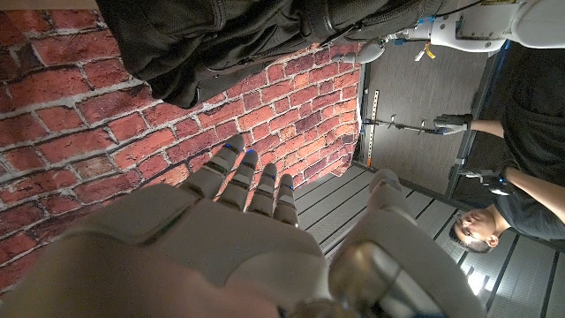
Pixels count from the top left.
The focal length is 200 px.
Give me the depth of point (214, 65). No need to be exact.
0.23 m.
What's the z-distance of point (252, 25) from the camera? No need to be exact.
0.18 m.
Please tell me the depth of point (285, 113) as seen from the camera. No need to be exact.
0.97 m.
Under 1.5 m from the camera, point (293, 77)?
Yes.
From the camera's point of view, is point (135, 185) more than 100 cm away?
No.
